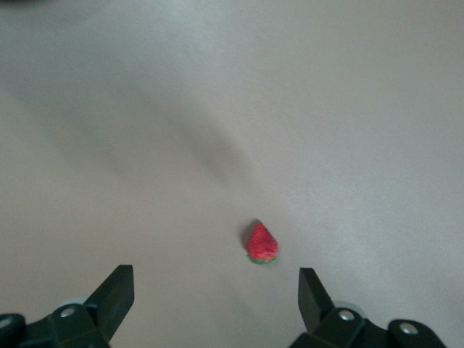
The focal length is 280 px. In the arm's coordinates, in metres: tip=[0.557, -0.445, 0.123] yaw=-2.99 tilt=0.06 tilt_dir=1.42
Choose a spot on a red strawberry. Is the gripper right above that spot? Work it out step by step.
Red strawberry: pixel (262, 244)
Where the gripper would land: (226, 220)
Error right in the image ≈ 0.035 m
Error up in the image ≈ -0.020 m
Image right, in the arm's axes = (cos(yaw), sin(yaw)) = (cos(-2.99), sin(-2.99)) = (-0.989, -0.151)
Image up, in the arm's axes = (-sin(yaw), cos(yaw)) = (0.151, -0.989)
Move = error right * image right + error up * image up = 0.035 * (-0.989, -0.151) + (-0.020) * (0.151, -0.989) = (-0.038, 0.014) m
Goal = tip + move = (0.557, -0.445) + (-0.038, 0.014) = (0.519, -0.431) m
Distance to move = sqrt((-0.038)^2 + 0.014^2) = 0.040 m
Lined up (within 0.02 m)? 0.040 >= 0.02, so no
